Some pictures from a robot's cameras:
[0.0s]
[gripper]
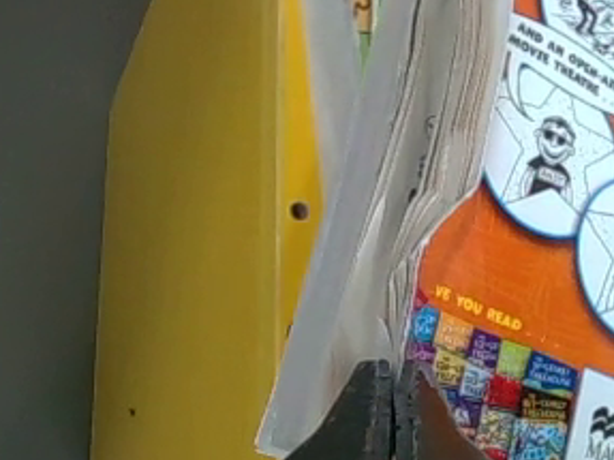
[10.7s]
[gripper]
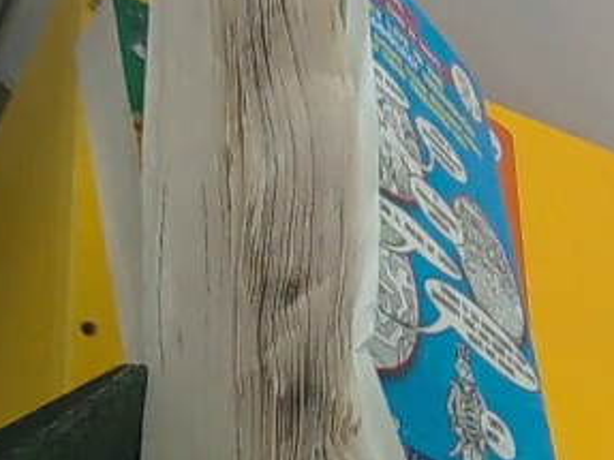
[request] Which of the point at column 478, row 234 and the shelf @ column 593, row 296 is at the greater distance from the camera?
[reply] the shelf @ column 593, row 296
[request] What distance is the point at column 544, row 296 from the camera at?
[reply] 0.368 m
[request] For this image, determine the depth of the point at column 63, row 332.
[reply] 0.250 m
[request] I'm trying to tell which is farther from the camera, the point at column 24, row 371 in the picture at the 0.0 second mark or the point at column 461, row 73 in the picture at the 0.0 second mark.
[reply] the point at column 24, row 371 in the picture at the 0.0 second mark
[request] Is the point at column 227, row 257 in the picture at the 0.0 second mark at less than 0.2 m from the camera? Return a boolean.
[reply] false
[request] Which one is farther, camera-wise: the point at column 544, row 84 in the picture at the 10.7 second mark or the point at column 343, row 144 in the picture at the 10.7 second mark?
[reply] the point at column 544, row 84 in the picture at the 10.7 second mark
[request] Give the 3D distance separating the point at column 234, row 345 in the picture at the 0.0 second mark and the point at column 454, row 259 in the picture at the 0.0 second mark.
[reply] 0.088 m
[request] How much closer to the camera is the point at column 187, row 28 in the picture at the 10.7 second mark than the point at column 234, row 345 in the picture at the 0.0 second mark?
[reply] 0.058 m
